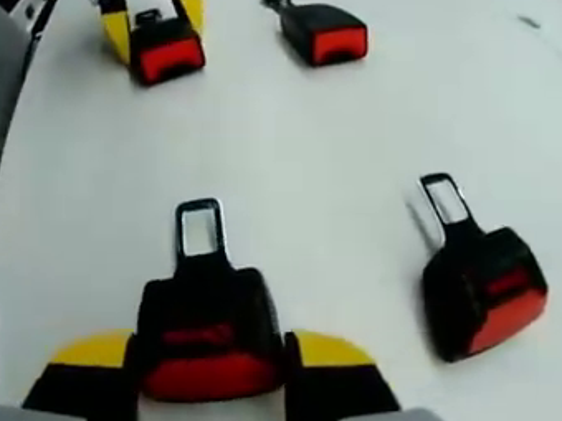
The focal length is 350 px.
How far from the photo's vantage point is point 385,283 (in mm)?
146

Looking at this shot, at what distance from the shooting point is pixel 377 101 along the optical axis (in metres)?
0.217

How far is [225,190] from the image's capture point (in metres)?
0.174

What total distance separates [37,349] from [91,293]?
0.128ft

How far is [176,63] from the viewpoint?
8.75 inches

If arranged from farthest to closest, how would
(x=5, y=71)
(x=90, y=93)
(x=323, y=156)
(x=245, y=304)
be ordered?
(x=5, y=71) > (x=90, y=93) > (x=323, y=156) > (x=245, y=304)

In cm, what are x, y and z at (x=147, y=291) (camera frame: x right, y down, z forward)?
(-4.9, 3.2, 12.4)

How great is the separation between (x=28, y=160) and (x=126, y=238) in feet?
0.355

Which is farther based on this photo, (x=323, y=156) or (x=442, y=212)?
(x=323, y=156)

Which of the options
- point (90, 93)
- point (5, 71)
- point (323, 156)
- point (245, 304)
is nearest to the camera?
point (245, 304)

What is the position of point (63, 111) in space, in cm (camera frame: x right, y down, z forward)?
(-16.1, -7.5, 21.8)

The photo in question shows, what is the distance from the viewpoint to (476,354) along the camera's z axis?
4.85 inches

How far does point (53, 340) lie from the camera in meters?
0.124

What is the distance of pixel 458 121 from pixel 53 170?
265 mm

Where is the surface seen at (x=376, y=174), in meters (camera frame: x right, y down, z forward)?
(0.051, -0.018, 0.181)

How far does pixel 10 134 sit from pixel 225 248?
0.202m

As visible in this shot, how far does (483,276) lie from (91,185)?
198mm

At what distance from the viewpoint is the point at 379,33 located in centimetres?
27.3

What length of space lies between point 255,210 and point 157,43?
0.141 meters

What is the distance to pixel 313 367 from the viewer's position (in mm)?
89

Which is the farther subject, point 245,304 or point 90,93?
point 90,93

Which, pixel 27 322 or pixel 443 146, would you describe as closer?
pixel 27 322

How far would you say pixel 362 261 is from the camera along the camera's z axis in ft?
0.499
